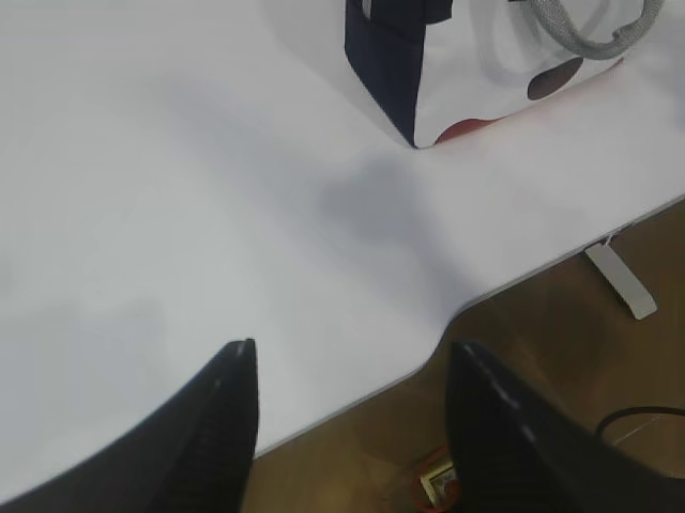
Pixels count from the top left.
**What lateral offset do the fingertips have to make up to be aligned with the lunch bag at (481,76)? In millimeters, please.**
105 to the right

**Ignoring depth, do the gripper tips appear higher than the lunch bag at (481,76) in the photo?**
no

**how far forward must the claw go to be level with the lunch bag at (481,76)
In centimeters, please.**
33.4

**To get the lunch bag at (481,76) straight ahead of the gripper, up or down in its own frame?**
up

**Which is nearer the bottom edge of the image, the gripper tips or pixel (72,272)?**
the gripper tips

